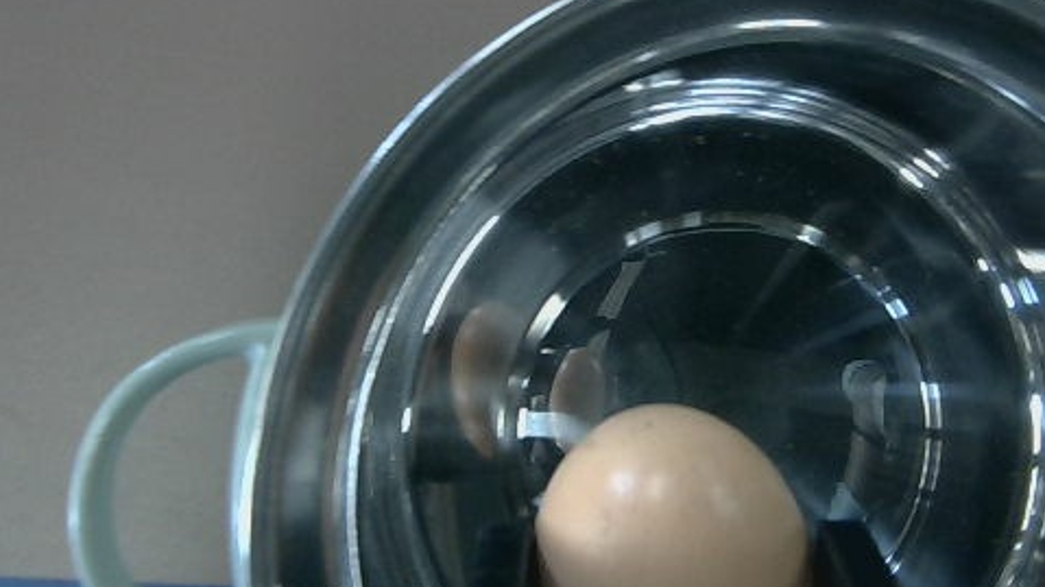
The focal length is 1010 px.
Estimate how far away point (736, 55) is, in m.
0.248
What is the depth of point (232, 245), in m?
0.327
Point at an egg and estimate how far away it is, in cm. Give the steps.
Pixel: (666, 526)
Edge pixels: (542, 571), (810, 571)
Size in pixels = 810 - 542 = 268 px
Real size ≈ 3.9 cm
Depth = focal length * real size / size in pixels = 1010 * 3.9 / 268 = 14.7 cm
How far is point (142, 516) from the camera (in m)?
0.318
